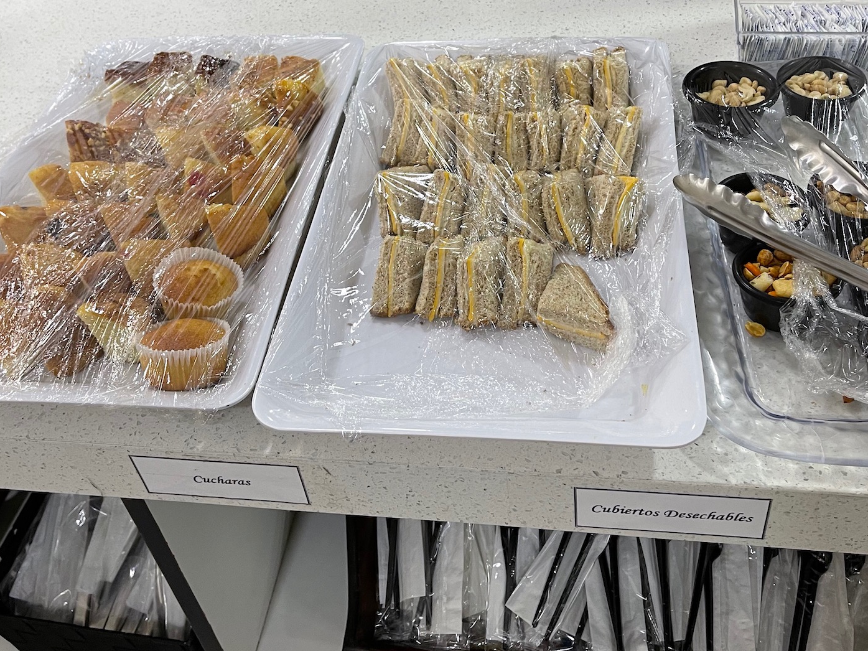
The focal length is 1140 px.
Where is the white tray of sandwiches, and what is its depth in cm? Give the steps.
Location: (494, 254)
Endpoints: (338, 430), (666, 53)
Size in pixels = √((666 − 338)² + (430 − 53)²) = 500 px
Physical size ≈ 40.5 cm
Distance = focal length × physical size / size in pixels = 1140 × 40.5 / 500 = 92.3 cm
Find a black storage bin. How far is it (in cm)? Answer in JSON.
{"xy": [71, 633], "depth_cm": 116.2}
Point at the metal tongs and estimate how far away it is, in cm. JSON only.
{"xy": [858, 276], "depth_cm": 80.0}
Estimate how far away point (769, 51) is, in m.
1.066
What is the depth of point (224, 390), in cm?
84.6
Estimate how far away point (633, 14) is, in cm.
123.9
